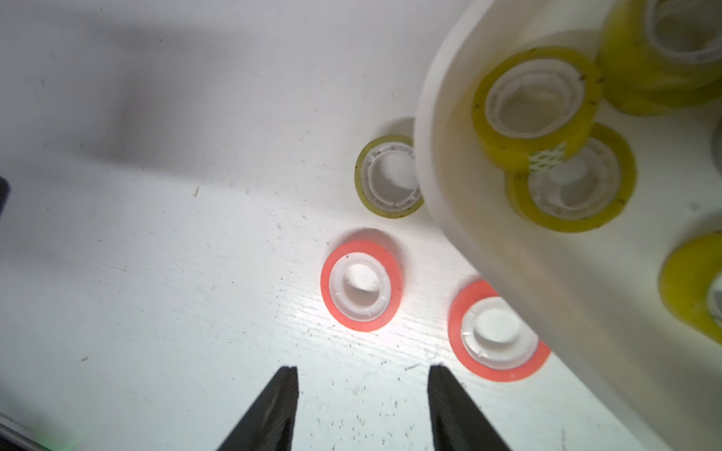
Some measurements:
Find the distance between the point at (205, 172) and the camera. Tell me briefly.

The depth is 19.6 centimeters.

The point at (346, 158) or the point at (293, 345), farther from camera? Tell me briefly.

The point at (293, 345) is deeper.

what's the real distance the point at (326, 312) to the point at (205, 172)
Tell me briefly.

I get 12.7 centimeters.

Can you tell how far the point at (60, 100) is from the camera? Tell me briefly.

Maybe 22.2 centimeters.

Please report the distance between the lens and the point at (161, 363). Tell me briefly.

The point at (161, 363) sits about 23.1 centimeters away.

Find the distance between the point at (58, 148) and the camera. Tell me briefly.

The depth is 22.9 centimeters.

